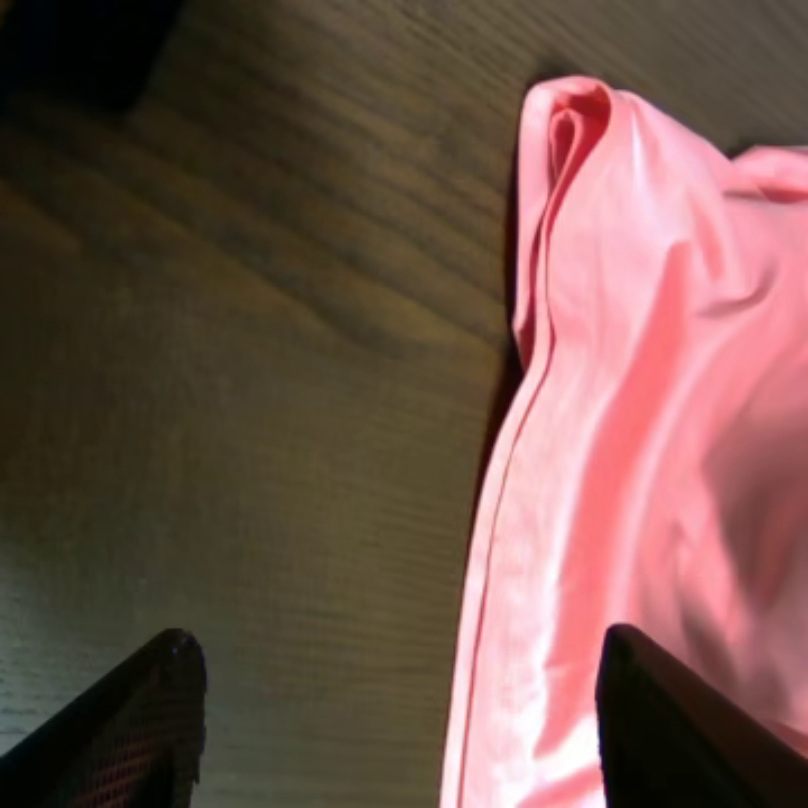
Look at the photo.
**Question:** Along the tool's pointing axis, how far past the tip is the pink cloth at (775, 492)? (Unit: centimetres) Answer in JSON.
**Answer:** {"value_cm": 19.6}

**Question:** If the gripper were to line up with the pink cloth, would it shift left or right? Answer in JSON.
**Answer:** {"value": "right"}

